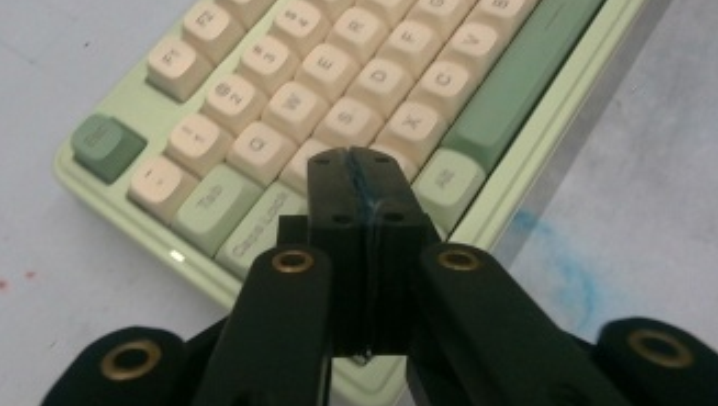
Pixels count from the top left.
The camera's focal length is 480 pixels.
[request] how far is it the point at column 117, row 244 to the keyboard at pixel column 330, row 62
I need it in cm. Return JSON.
[reply] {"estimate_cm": 10.6}
[request] From where this photo was taken, how far away is the keyboard at pixel column 330, row 62? I need it in cm. Return JSON.
[reply] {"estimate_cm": 16.5}
[request] Which one's nearer, the point at column 624, row 332 or the point at column 18, row 12? Return JSON.
[reply] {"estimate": "point at column 624, row 332"}
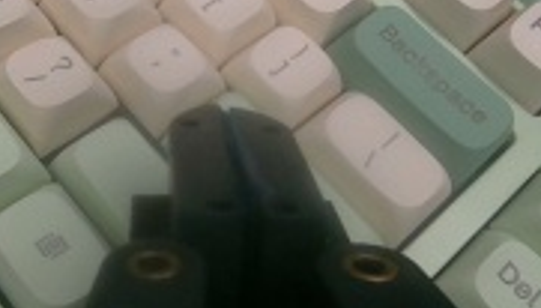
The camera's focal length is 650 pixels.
[request] how far is it the point at column 303, row 55 to the point at column 428, row 294
I need it in cm. Return JSON.
[reply] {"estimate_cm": 6.5}
[request] From where this photo was taken, how far away is the point at column 34, row 183? I need it in cm. Return JSON.
[reply] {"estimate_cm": 10.2}
[request] Which one's nearer, the point at column 303, row 55 or the point at column 234, row 267? Return JSON.
[reply] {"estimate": "point at column 234, row 267"}
